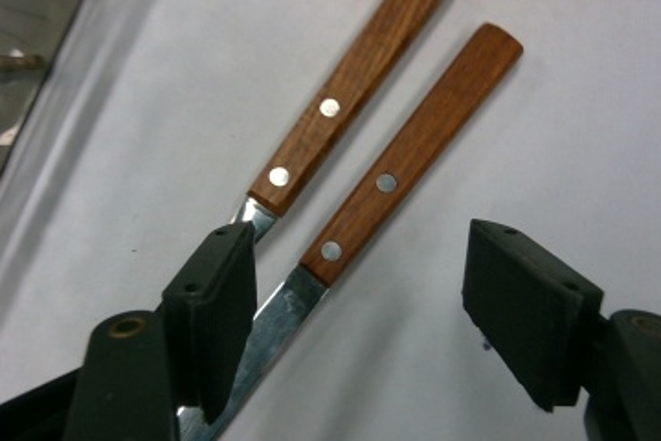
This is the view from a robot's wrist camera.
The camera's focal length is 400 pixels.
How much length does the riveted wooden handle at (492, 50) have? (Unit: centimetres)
I make the riveted wooden handle at (492, 50) about 9.5cm.
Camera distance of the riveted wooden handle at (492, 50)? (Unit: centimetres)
Around 12.2cm.
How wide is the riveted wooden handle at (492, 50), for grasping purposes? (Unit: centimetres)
1.3cm
